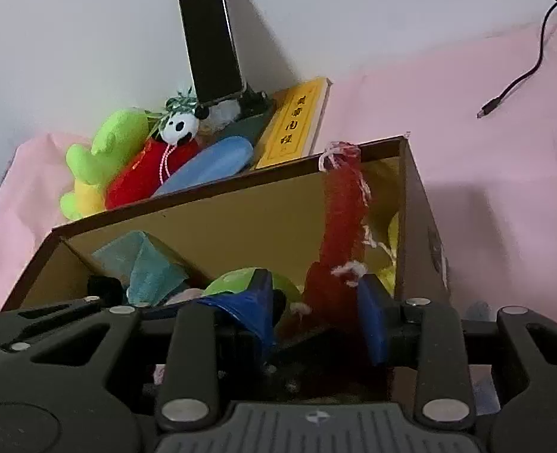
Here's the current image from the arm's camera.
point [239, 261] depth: 332 millimeters
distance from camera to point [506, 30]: 451 millimeters
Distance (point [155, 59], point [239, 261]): 409 millimeters
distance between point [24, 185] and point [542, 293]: 761 millimeters
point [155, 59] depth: 602 millimeters
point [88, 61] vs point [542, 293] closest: Point [542, 293]
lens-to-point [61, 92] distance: 688 millimeters
